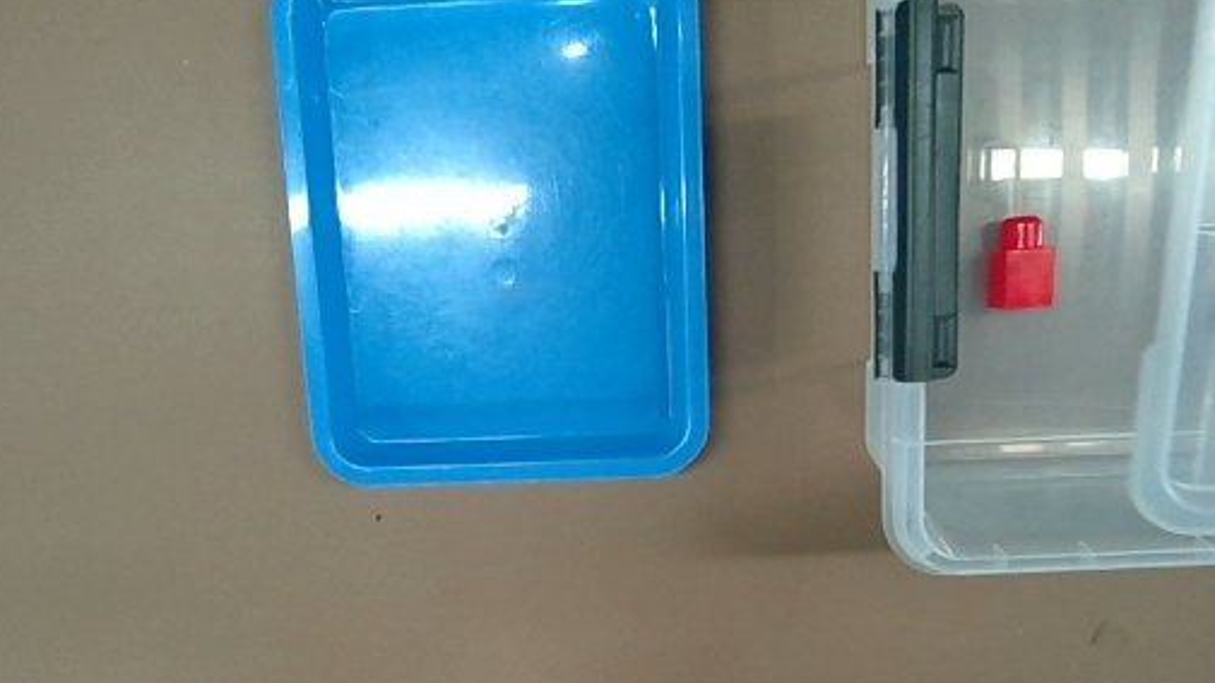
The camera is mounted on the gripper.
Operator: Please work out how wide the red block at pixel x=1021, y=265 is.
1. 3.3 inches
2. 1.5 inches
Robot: 2
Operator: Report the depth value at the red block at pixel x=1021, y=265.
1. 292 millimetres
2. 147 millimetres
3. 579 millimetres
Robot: 3
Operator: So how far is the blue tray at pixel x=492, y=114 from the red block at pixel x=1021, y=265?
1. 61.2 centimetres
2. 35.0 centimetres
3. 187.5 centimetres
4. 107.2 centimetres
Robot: 2
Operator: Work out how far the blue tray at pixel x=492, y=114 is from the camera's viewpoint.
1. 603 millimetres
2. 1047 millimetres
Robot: 1
